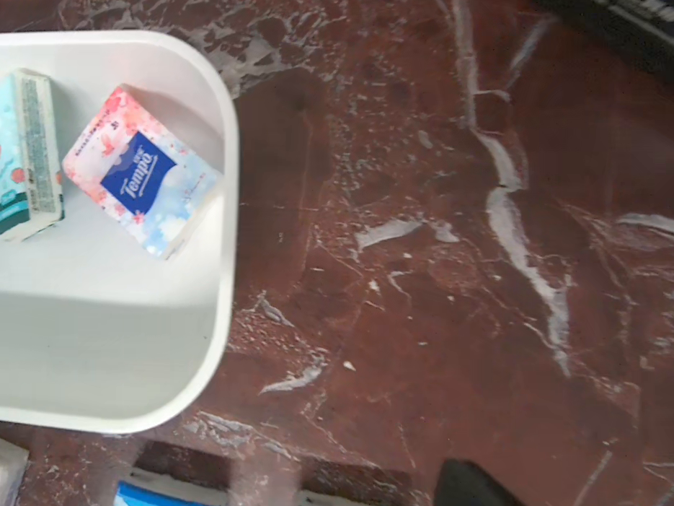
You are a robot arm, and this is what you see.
Looking through the camera, the surface at (342, 82) is about 27.2 centimeters away.
The distance from the camera to the surface at (537, 200) is 27.7 centimeters.
The range from the camera to the surface at (627, 398) is 27.6 centimeters.
A straight line from the surface at (104, 457) to the surface at (464, 476) would be 22.1 centimeters long.
The difference in camera distance, the surface at (104, 457) minus the surface at (464, 476), is 15.1 centimeters.
The camera depth at the surface at (251, 437) is 25.9 centimeters.
The camera sees the surface at (544, 106) at a depth of 28.0 centimeters.
